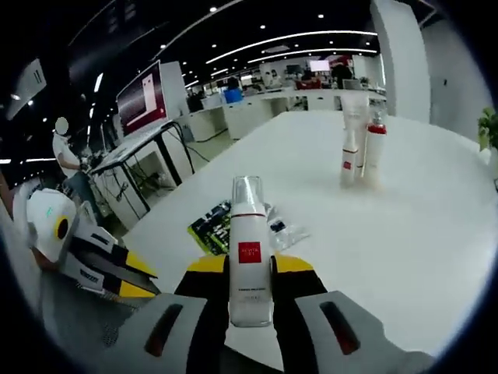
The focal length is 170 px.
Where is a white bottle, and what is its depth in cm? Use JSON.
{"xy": [250, 257], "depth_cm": 10.5}
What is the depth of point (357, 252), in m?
0.189
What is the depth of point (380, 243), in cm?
18.3
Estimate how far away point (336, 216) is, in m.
0.256
